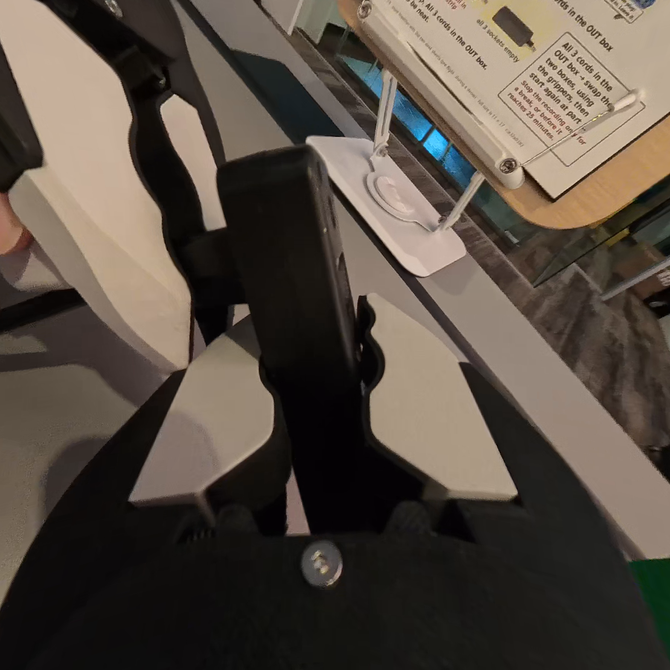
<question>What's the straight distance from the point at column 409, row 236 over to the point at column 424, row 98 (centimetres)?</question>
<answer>roughly 14.9 centimetres</answer>
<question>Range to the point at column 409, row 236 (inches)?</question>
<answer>roughly 16.6 inches</answer>
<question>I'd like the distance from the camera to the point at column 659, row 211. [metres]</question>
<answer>roughly 3.688 metres</answer>
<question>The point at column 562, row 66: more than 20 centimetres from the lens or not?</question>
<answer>yes</answer>
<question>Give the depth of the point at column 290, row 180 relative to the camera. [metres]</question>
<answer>roughly 0.072 metres</answer>
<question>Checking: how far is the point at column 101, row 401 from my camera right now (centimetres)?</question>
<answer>roughly 17.4 centimetres</answer>
